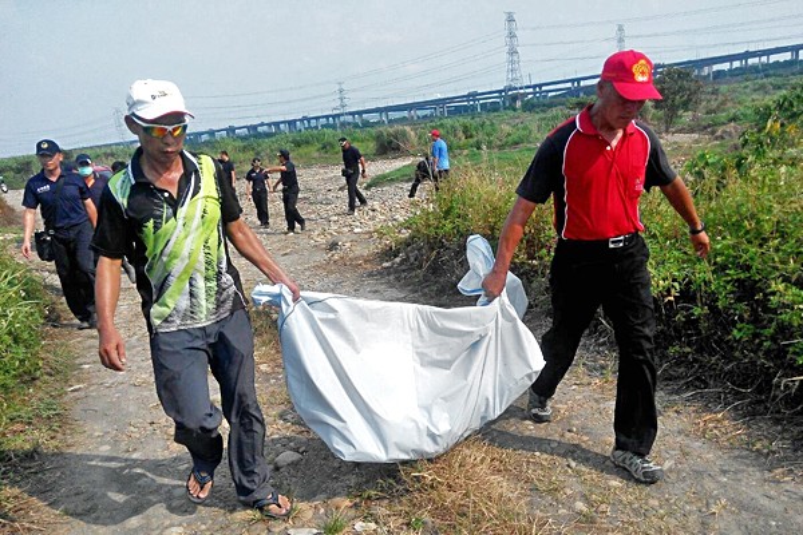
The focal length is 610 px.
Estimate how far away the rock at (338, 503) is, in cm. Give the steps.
Opposite edges: (328, 503), (352, 503)
Physical size ≈ 10.4 cm
Apparent size = 352 - 328 = 24 px
Distance = focal length · physical size / apparent size = 610 · 10.4 / 24 = 264.3 cm
